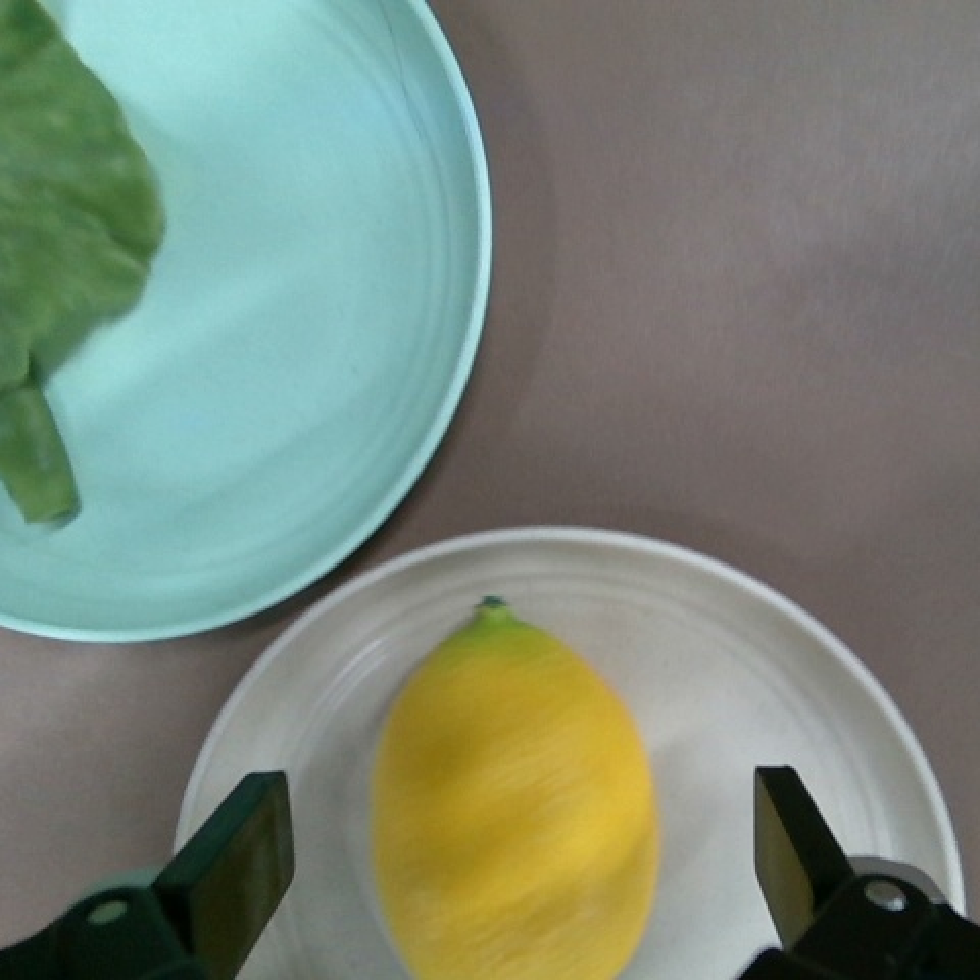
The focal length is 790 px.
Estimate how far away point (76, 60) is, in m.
0.204
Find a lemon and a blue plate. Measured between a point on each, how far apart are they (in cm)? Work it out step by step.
Lemon: at (515, 807), depth ≈ 17.2 cm
Blue plate: at (252, 419), depth ≈ 21.1 cm
Gap in the image plane ≈ 11.5 cm
Depth gap = 21.1 - 17.2 = 3.9 cm
Distance = sqrt(gap in the image plane^2 + depth gap^2) = sqrt(11.5^2 + 3.9^2) = 12.1 cm
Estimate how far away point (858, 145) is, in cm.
19.6
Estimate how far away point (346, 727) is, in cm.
20.5
